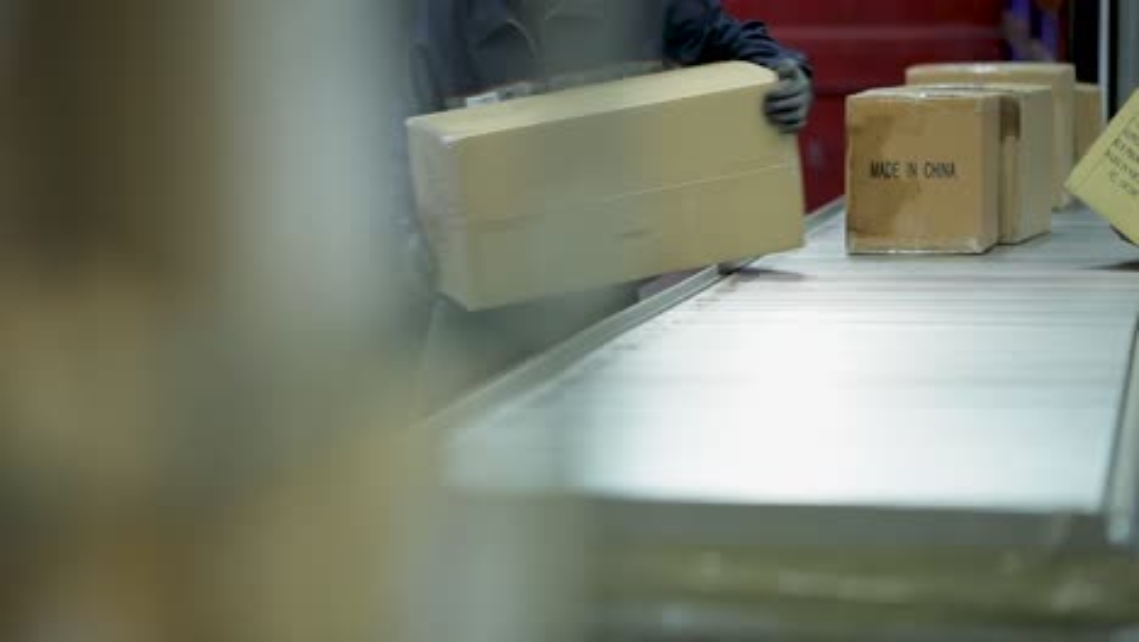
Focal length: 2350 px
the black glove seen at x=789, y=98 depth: 383 cm
